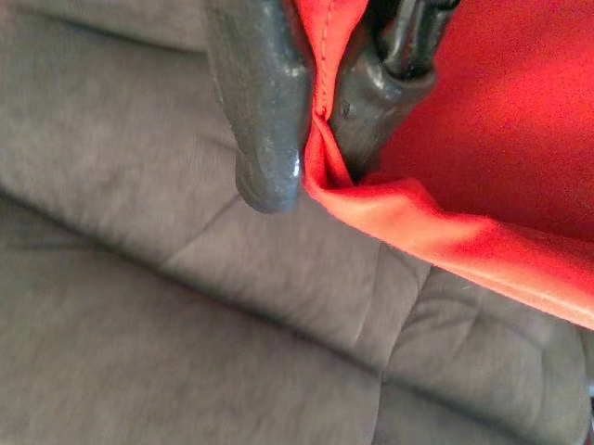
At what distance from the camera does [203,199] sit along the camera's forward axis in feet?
1.352

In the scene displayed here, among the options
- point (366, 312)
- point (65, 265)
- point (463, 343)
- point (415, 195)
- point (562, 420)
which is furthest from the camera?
point (562, 420)

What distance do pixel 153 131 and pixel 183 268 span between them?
15.3 cm

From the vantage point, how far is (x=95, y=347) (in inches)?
13.27

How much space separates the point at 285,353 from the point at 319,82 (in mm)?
446

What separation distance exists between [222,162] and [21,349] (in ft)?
0.836

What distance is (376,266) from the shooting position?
21.52 inches

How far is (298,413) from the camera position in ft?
1.466

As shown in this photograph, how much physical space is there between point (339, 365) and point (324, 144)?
50.5 centimetres

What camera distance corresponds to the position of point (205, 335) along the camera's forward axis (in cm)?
40.2

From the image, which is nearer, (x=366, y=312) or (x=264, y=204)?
(x=264, y=204)

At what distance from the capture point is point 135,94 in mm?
379

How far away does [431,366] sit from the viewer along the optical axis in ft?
2.103

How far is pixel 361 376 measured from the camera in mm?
540

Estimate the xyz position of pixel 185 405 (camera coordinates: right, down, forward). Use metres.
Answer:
(-0.116, 0.187, 0.370)

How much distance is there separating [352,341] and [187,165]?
1.119 feet

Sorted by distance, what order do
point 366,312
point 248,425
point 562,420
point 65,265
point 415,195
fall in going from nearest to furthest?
point 415,195 < point 65,265 < point 248,425 < point 366,312 < point 562,420

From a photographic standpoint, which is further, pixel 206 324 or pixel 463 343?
pixel 463 343

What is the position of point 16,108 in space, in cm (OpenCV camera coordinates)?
(-26.7, -10.8, 34.2)

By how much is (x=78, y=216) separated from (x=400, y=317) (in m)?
0.472

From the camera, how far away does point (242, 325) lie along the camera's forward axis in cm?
43.5

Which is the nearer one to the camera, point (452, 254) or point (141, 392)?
point (452, 254)

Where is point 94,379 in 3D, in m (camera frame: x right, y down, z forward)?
(-0.187, 0.144, 0.332)
